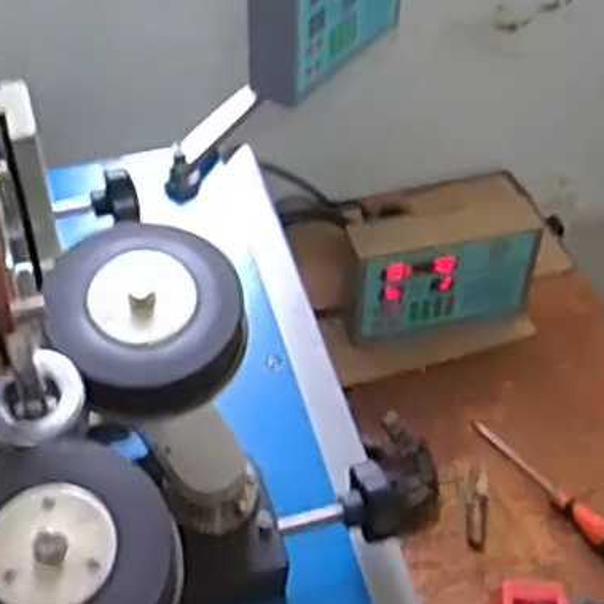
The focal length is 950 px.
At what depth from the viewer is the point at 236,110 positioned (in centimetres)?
99.9

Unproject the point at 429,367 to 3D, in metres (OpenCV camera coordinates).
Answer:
(0.151, 0.077, 1.124)

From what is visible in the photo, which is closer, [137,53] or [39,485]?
[39,485]

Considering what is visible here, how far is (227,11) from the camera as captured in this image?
105.6cm

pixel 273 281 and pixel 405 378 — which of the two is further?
pixel 405 378

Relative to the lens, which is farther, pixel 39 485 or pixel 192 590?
pixel 192 590

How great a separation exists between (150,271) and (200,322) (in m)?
0.051

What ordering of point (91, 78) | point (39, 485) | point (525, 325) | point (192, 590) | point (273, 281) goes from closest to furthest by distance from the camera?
point (39, 485)
point (192, 590)
point (273, 281)
point (91, 78)
point (525, 325)

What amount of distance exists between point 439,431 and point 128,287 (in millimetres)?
550

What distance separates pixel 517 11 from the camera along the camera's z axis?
3.988ft

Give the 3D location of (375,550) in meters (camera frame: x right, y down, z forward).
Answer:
(0.058, 0.198, 0.757)

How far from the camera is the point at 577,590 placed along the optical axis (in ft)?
3.130

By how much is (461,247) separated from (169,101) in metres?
0.375

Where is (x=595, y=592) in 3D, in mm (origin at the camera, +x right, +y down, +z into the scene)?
(291, 288, 946)

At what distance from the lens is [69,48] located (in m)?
1.031

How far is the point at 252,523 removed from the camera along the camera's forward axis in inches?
27.81

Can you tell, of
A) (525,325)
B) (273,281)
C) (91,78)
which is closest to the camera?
(273,281)

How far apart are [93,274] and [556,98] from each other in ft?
2.952

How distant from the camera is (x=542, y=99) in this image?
132.0 centimetres

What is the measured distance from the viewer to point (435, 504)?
1.025 meters

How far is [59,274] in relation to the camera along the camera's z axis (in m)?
0.635

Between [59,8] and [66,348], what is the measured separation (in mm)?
539

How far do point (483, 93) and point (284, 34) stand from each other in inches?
16.71
